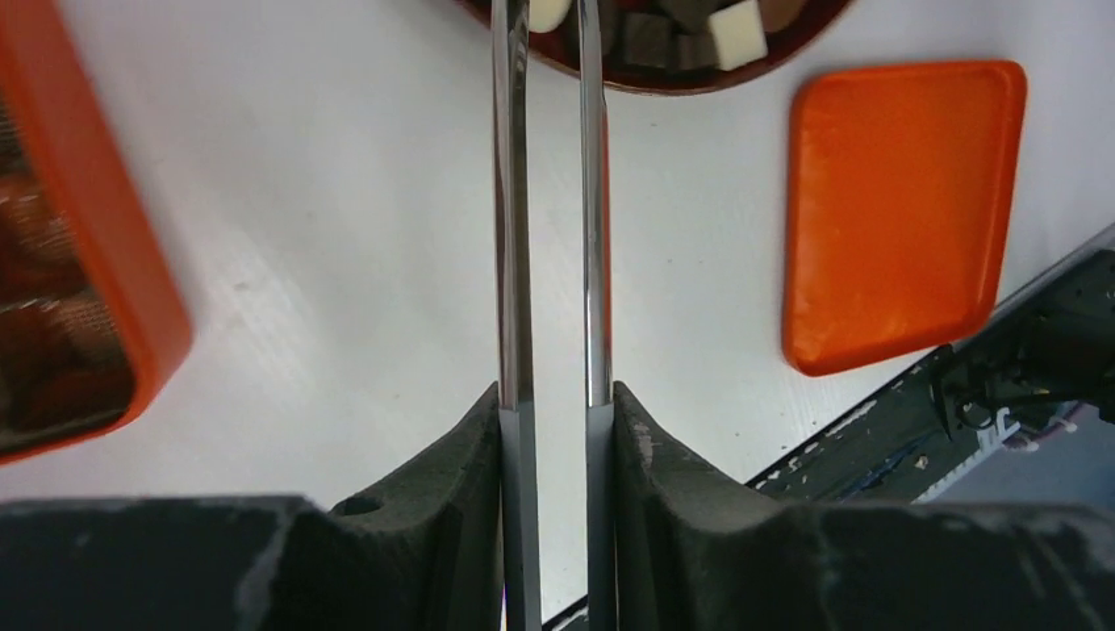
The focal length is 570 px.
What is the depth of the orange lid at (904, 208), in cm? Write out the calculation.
Real size ≈ 19.0 cm
Endpoints: (899, 354), (909, 65)
Size in pixels = √((909 − 899)² + (354 − 65)²) = 289 px
Distance from the camera = focal length × real size ÷ size in pixels = 570 × 19.0 ÷ 289 = 37.5 cm
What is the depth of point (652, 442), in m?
0.097
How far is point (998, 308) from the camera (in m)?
0.431
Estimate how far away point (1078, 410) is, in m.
0.495
